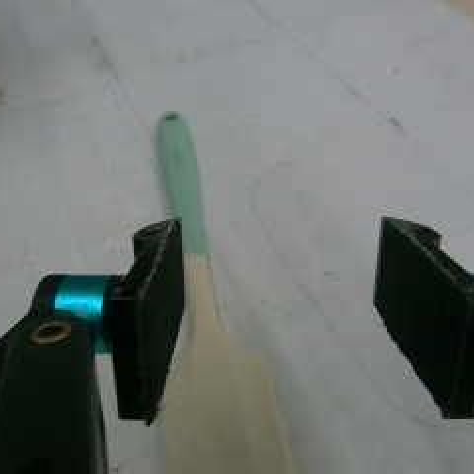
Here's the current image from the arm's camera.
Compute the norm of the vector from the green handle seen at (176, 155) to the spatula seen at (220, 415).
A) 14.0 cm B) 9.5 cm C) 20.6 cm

A) 14.0 cm

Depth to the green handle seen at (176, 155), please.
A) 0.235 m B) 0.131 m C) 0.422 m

A) 0.235 m

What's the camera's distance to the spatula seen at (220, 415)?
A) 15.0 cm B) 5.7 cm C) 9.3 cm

A) 15.0 cm

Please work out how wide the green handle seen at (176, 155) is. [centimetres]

1.6 cm.

